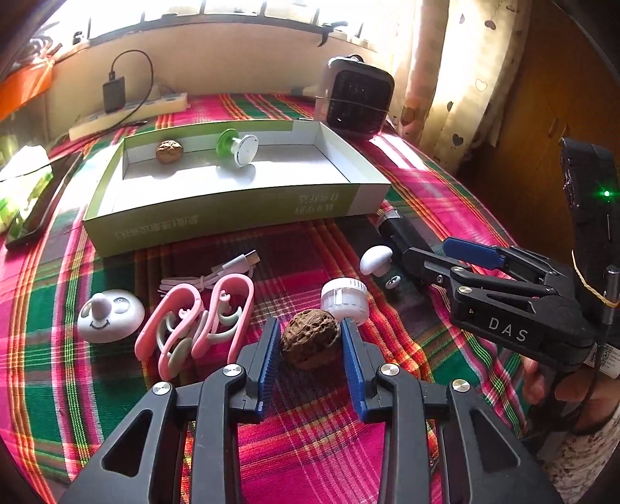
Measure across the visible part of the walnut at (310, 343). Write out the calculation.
Actual size ≈ 3.0 cm
Edge pixels: (310, 309), (310, 369)
Apparent size = 369 − 309 = 60 px
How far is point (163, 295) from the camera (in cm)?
12.2
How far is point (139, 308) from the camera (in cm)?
10.4
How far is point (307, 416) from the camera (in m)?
0.102
